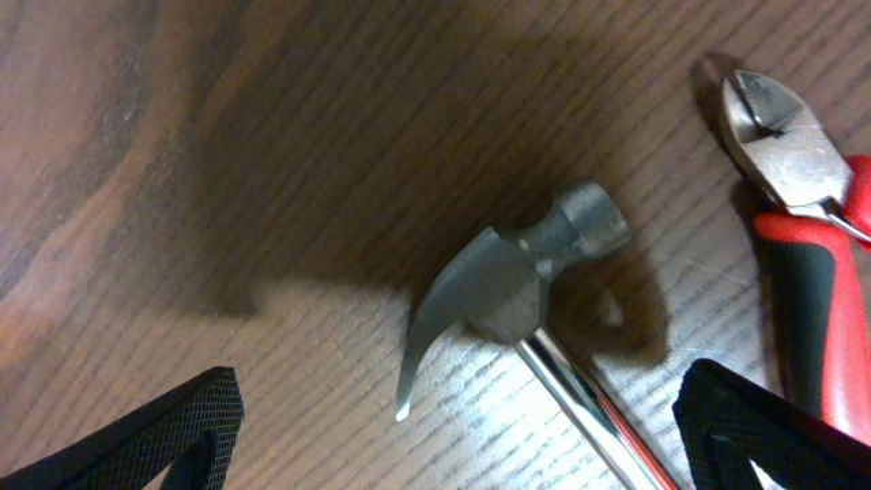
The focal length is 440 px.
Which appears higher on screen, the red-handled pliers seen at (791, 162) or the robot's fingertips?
The red-handled pliers seen at (791, 162) is higher in the image.
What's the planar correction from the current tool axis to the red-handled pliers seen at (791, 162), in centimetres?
It's 6.9 cm right and 5.0 cm up.
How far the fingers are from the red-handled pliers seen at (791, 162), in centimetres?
My estimate: 8.6 cm.
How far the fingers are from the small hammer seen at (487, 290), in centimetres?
My estimate: 2.8 cm.
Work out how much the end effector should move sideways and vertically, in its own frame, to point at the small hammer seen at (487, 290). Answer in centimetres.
It's 1.2 cm right and 2.2 cm up in the gripper's frame.
